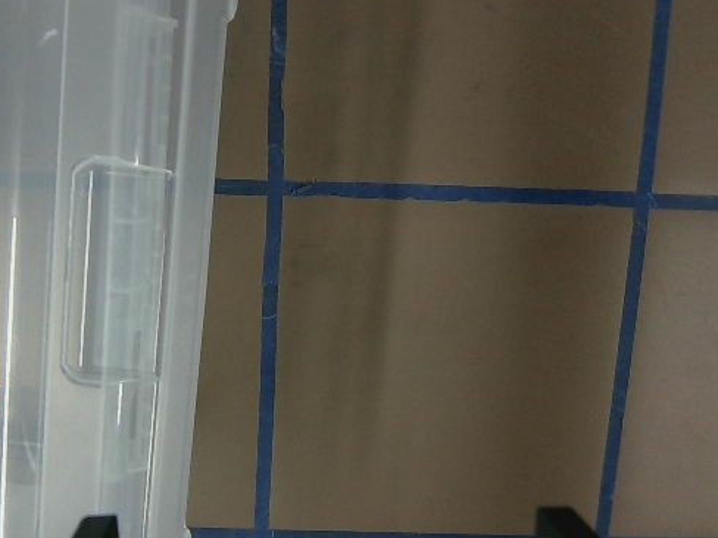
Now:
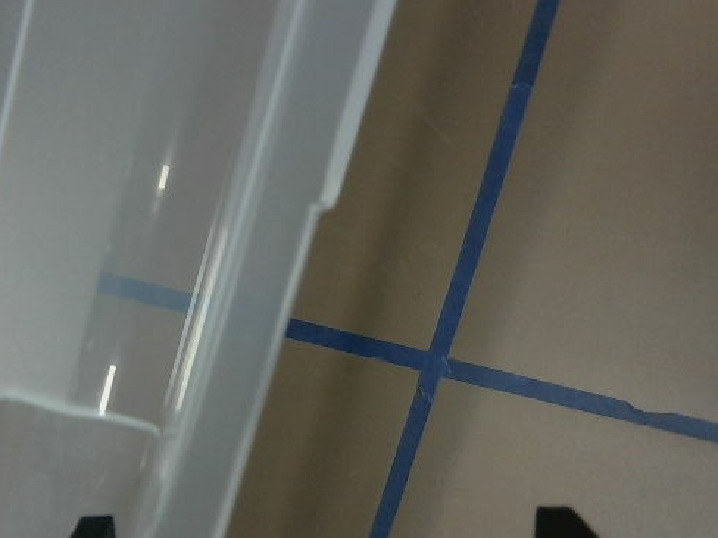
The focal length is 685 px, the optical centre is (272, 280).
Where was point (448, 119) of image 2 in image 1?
[617, 15]
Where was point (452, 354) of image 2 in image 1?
[655, 190]
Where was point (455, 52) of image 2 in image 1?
out of view
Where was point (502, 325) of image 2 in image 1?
[688, 159]
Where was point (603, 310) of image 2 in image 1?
out of view
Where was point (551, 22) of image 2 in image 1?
out of view
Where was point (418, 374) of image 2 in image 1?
[632, 210]
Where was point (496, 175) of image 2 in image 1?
[661, 48]
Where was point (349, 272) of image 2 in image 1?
[566, 144]
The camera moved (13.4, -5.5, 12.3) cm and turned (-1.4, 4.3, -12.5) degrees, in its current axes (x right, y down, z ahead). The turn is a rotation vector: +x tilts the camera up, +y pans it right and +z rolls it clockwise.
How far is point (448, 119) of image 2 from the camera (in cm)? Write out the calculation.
Match in image 1: (617, 15)
Lens distortion: small
Corrected for the turn = (617, 15) rotated by (1.4, -4.3, 12.5) degrees = (606, 79)
Shift in x = 606 − 448 = 158 px
Pixels from centre = 606 − 272 = 334 px
Depth = (focal length × move right − pixels from centre × move ahead) / shift = (685 × 13.4 − 334 × 12.3) / 158 = (9179 − 4108.2) / 158 = 5070.8 / 158 = 32.1 cm
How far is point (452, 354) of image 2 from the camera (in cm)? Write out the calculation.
Match in image 1: (655, 190)
Lens distortion: small
Corrected for the turn = (655, 190) rotated by (1.4, -4.3, 12.5) degrees = (603, 253)
Shift in x = 603 − 452 = 151 px
Pixels from centre = 603 − 272 = 331 px
Depth = (focal length × move right − pixels from centre × move ahead) / shift = (685 × 13.4 − 331 × 12.3) / 151 = (9179 − 4071.3) / 151 = 5107.7 / 151 = 33.8 cm
